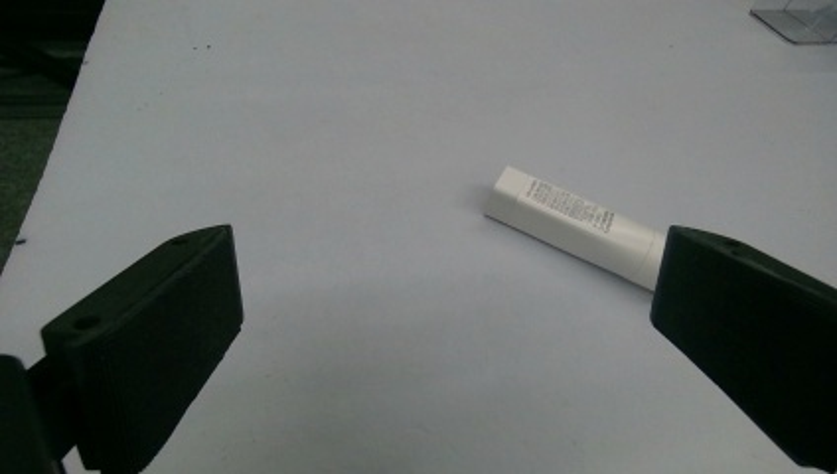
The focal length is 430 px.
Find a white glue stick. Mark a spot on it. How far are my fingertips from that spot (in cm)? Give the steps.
Where the fingertips would meet: pixel (456, 244), depth ≈ 11.2 cm
White glue stick: pixel (533, 206), depth ≈ 19.2 cm
Forward = object depth - fingertip depth = 19.2 - 11.2 = 8.0 cm
Right of the fingertips ≈ 4.2 cm
Down from the fingertips ≈ -1.6 cm
Total distance = sqrt(forward^2 + right^2 + down^2) = sqrt(8.0^2 + 4.2^2 + (-1.6)^2) = 9.2 cm
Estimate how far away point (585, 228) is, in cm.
18.6
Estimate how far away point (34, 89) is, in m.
1.056
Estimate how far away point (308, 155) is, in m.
0.217
